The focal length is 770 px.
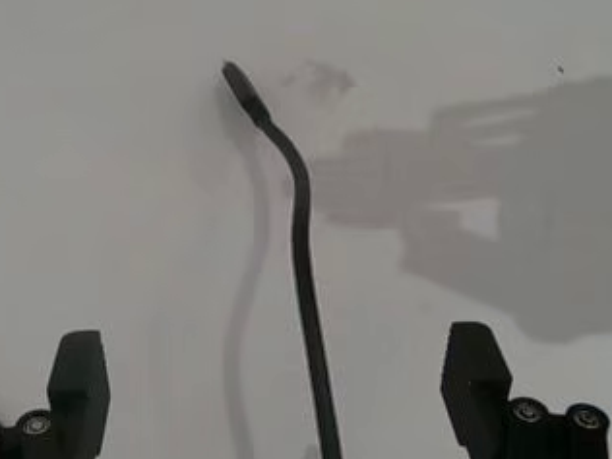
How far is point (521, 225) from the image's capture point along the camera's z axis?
0.933 feet

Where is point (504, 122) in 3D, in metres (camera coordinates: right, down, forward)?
(0.077, -0.041, 0.311)

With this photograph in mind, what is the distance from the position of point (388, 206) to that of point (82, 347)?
0.513 feet

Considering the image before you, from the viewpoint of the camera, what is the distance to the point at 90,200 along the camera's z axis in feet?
0.980

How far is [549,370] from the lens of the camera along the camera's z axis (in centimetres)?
25.2

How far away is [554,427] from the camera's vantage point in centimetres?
14.6

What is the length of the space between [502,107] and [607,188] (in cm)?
5.3

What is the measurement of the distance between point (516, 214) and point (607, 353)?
0.199 ft

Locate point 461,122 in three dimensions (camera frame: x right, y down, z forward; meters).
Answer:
(0.061, -0.041, 0.312)

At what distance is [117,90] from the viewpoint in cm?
33.1

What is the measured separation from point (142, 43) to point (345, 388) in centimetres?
18.6

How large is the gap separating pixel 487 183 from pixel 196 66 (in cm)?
13.2

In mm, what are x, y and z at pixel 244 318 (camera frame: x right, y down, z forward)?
(-22, 32, 266)

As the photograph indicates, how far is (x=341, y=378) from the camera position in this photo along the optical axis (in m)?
0.252

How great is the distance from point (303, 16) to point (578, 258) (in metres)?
0.160

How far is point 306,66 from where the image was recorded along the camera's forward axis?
1.086 feet

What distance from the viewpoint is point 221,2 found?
35.5 centimetres

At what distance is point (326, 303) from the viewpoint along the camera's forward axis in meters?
0.268
